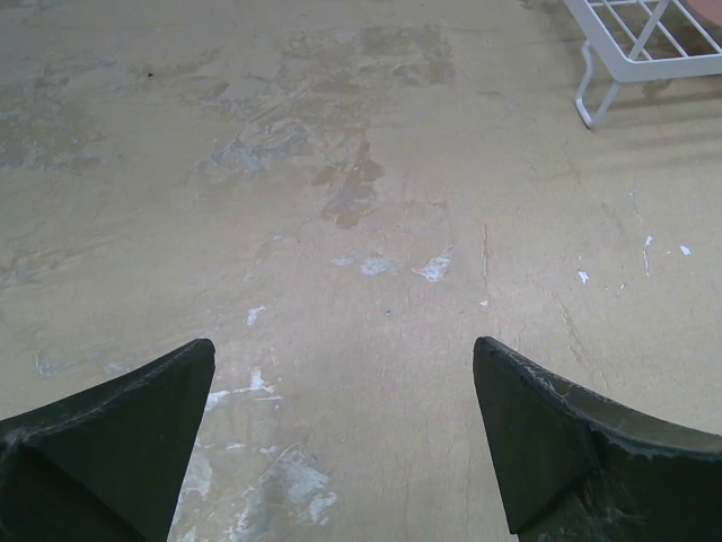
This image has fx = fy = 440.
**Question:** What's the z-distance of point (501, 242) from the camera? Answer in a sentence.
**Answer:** Its depth is about 27.0 cm.

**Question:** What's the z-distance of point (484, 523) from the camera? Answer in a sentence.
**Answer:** Its depth is about 19.7 cm.

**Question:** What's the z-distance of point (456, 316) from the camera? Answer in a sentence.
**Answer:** Its depth is about 24.5 cm.

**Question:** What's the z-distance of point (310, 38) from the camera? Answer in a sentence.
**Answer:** Its depth is about 36.4 cm.

